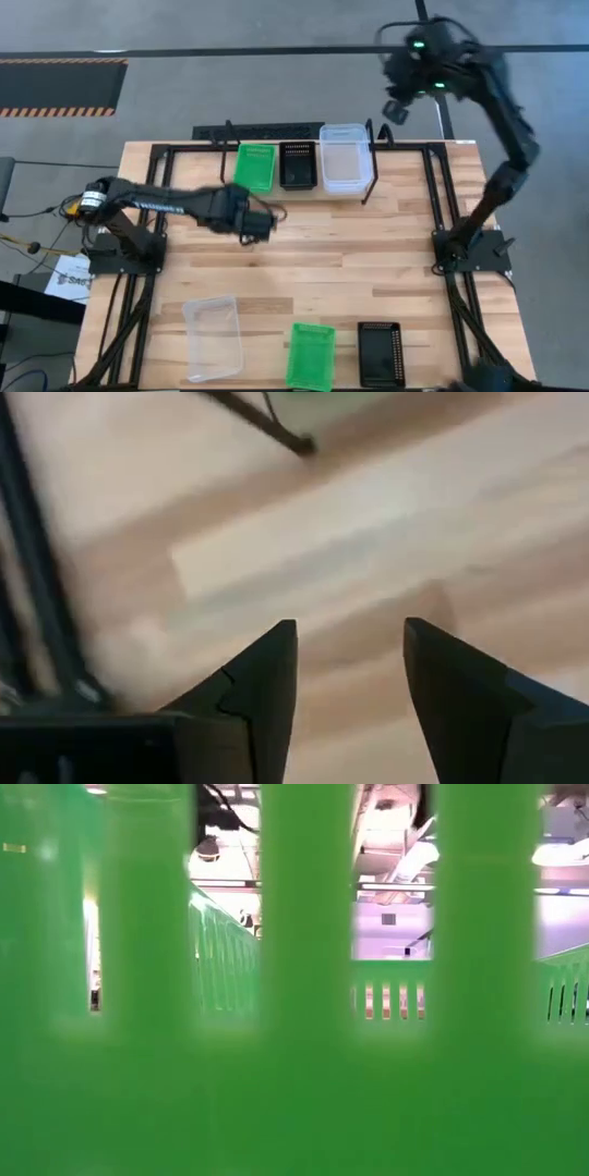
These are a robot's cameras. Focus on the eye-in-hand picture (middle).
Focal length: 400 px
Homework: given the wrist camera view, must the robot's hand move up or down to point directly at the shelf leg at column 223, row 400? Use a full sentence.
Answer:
In the camera picture, the vertical way to aim at the shelf leg at column 223, row 400 is up.
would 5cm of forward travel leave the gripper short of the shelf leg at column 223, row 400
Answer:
Yes.
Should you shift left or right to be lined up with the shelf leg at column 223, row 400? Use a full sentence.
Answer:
From the hand's current position, the shelf leg at column 223, row 400 is to the left.
